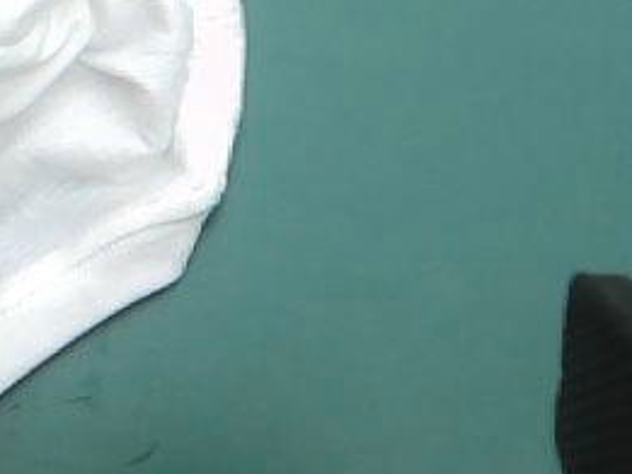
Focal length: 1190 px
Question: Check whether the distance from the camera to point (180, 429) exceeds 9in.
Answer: Yes.

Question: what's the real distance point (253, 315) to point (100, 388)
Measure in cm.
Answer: 5cm.

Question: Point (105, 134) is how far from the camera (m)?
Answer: 0.37m.

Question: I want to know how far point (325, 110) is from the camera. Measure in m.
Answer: 0.38m.

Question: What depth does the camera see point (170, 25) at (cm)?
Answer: 38cm.

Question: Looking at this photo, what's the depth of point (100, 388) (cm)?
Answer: 36cm.

